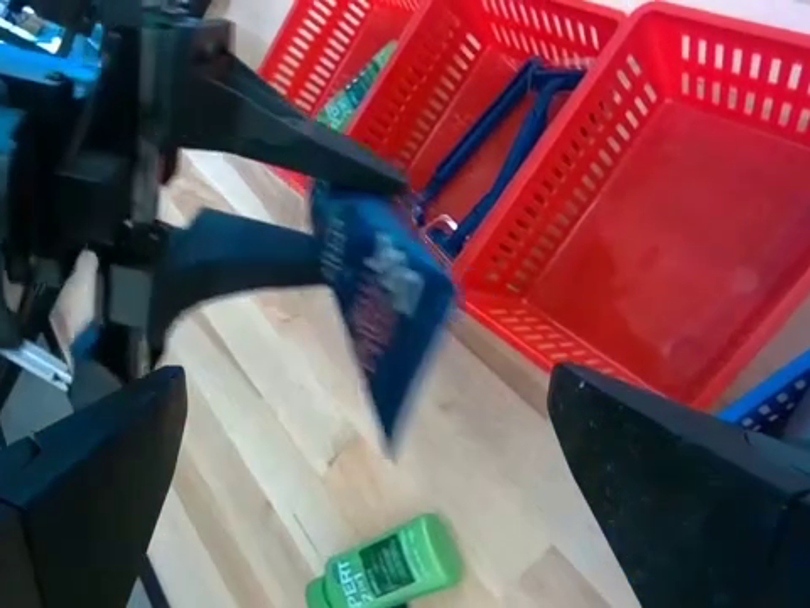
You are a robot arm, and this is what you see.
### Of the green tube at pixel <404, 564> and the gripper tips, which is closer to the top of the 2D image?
the gripper tips

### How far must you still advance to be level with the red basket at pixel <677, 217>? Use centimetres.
around 16.1 cm

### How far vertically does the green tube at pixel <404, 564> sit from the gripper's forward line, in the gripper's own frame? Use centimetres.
down: 17.7 cm

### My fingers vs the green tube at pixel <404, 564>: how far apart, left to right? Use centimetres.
right: 3.0 cm

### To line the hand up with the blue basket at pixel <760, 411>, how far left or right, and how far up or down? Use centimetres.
right: 14.0 cm, then down: 4.7 cm

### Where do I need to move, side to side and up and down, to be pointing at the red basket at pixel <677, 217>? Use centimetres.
right: 15.6 cm, then up: 0.2 cm

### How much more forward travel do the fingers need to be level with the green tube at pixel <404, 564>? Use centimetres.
around 12.6 cm

